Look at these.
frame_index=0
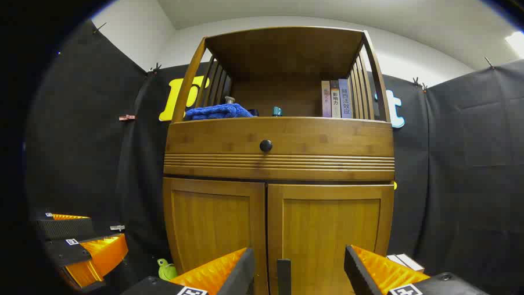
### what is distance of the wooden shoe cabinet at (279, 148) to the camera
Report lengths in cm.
38.5 centimeters

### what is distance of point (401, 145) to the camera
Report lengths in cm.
95.4 centimeters

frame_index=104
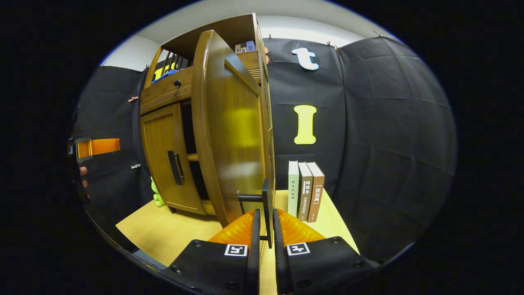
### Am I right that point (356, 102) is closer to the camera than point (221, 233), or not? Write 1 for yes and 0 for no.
0

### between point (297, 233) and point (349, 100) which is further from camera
Point (349, 100)

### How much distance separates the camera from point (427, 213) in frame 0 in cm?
68.2 centimeters

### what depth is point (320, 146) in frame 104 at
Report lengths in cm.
86.4 centimeters

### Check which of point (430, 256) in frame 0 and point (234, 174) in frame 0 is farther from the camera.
Point (430, 256) in frame 0

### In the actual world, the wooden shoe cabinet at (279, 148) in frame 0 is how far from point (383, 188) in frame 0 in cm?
23.8 centimeters

